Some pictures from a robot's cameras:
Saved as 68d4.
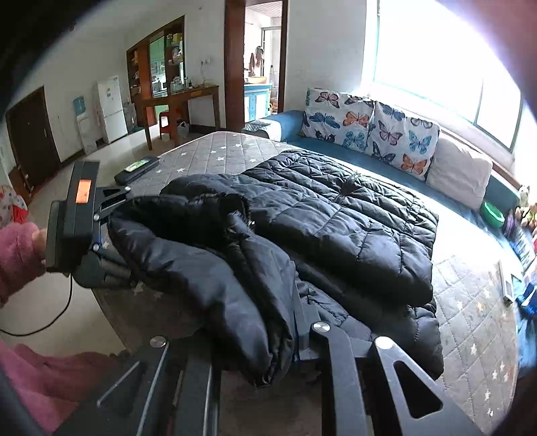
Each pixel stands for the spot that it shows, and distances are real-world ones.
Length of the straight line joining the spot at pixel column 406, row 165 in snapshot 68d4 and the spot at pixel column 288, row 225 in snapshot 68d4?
Approx. 137 cm.

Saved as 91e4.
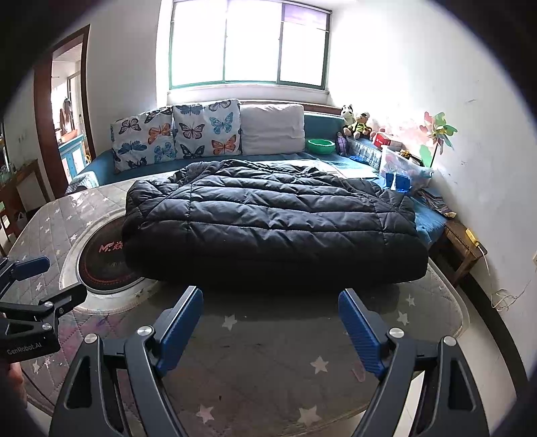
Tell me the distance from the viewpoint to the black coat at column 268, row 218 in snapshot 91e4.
Approx. 23 cm.

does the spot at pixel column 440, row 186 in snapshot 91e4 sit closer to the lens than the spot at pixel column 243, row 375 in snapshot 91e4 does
No.

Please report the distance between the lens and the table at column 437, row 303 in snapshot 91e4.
Approx. 23 cm.

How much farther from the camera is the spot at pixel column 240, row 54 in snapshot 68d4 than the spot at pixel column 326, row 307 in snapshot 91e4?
133 cm.

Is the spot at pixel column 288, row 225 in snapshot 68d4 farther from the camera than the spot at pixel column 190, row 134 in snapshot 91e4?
No.

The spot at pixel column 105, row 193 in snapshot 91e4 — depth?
Approx. 42 cm.

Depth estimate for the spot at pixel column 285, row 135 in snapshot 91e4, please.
Approx. 146 cm.

